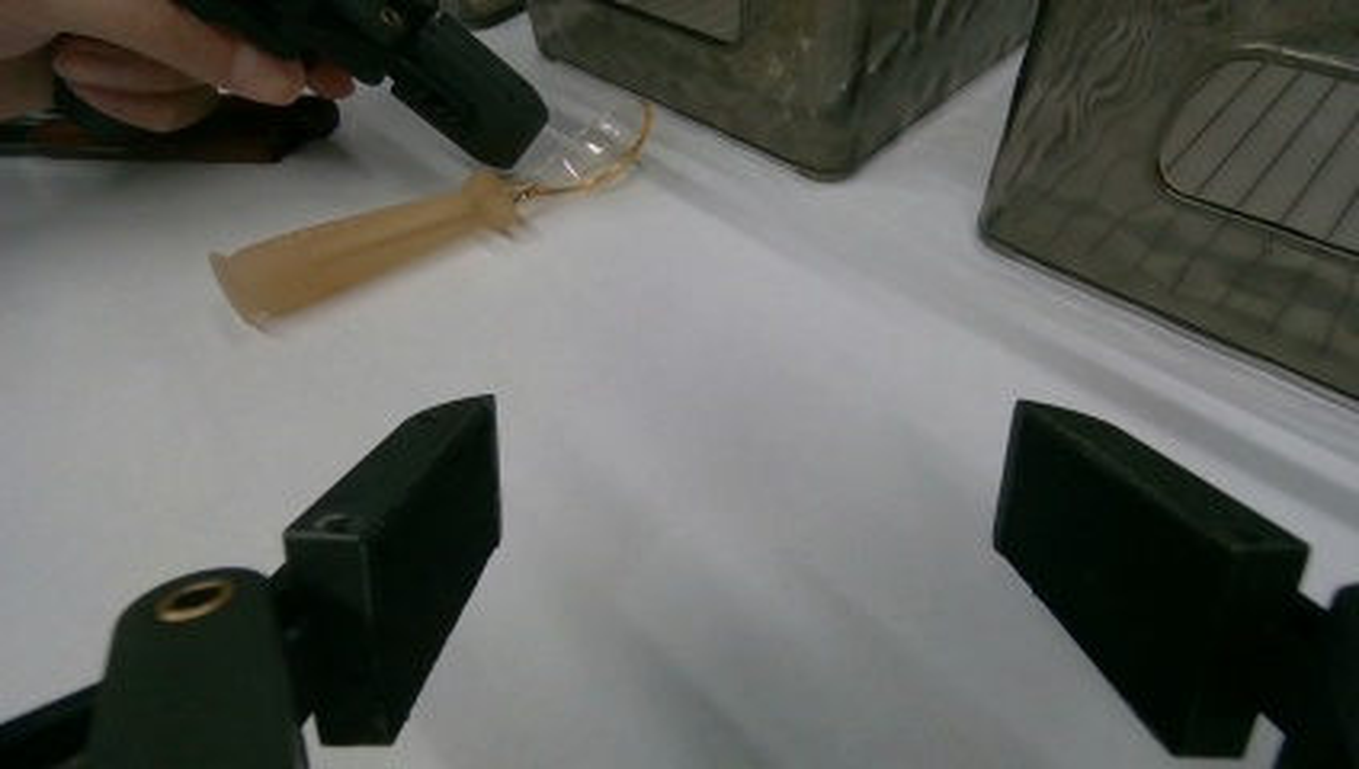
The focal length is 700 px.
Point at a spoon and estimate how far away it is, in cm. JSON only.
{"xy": [302, 264], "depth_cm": 18.5}
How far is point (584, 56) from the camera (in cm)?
25.4
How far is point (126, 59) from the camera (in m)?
0.193
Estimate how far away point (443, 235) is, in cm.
20.1
